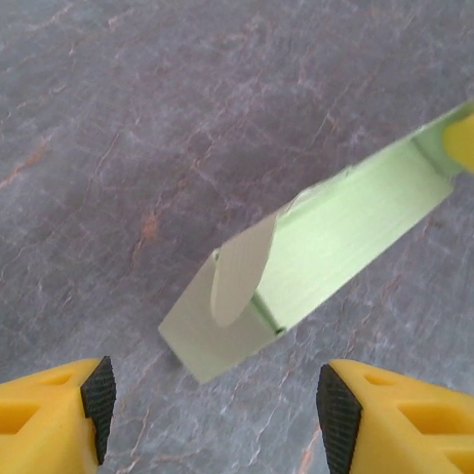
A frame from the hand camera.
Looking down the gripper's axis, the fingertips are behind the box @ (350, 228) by 9 cm.
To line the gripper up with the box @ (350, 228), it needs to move 6 cm right.
